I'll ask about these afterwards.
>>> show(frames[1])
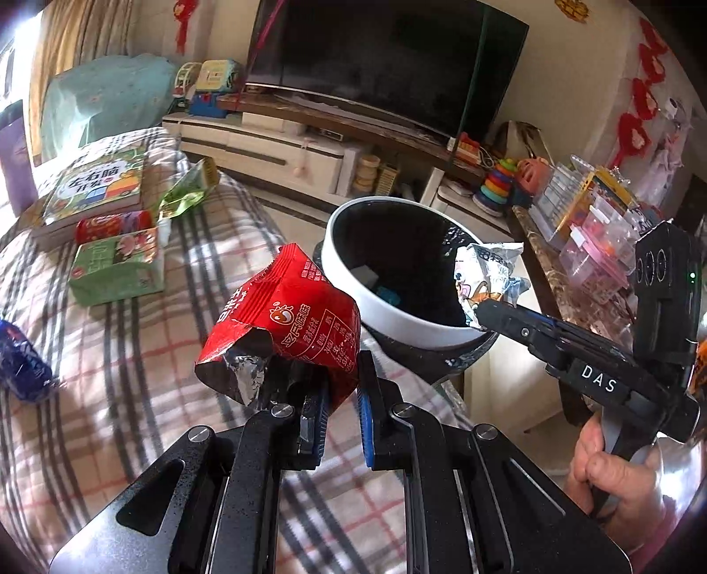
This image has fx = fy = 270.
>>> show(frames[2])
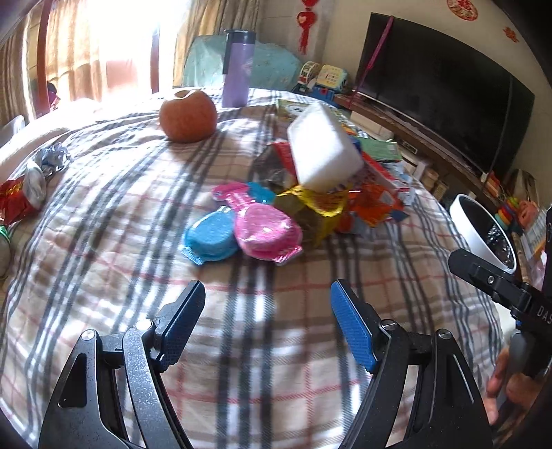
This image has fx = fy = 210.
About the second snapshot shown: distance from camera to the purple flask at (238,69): 35.5cm
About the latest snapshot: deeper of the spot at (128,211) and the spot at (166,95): The spot at (166,95)
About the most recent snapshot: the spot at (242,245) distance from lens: 14.7cm
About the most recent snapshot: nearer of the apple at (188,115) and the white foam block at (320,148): The white foam block
